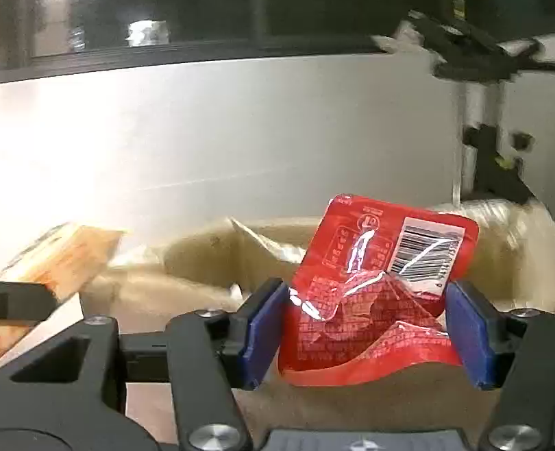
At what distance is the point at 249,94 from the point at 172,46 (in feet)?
0.870

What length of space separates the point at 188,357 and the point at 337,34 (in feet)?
5.052

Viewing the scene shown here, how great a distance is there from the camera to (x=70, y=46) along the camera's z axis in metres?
1.250

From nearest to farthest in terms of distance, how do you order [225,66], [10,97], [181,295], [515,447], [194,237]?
[515,447]
[181,295]
[194,237]
[10,97]
[225,66]

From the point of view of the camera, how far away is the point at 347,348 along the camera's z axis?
12.9 centimetres

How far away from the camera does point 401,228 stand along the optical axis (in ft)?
0.484

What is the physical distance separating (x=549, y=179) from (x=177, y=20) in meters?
1.150

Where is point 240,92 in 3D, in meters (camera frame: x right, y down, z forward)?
(-0.102, -0.344, 1.301)

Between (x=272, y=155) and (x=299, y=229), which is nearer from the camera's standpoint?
(x=299, y=229)

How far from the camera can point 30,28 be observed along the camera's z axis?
1.193 meters

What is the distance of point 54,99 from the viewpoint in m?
1.136

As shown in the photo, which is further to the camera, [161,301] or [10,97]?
[10,97]

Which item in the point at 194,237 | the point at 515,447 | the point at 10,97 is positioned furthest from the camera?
the point at 10,97

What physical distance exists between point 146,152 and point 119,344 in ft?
3.915

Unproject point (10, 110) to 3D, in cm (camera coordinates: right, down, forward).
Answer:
(-66.1, -25.2, 109.8)

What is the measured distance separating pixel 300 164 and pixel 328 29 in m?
0.451

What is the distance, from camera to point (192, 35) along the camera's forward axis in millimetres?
1355

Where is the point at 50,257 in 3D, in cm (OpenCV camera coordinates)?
(-15.3, 2.5, 31.8)

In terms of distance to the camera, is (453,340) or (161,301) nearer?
(453,340)

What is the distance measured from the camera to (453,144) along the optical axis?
1.548m

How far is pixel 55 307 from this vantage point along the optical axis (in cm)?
31.2

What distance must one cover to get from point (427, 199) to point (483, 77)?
646mm

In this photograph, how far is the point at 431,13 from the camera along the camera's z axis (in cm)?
159.3
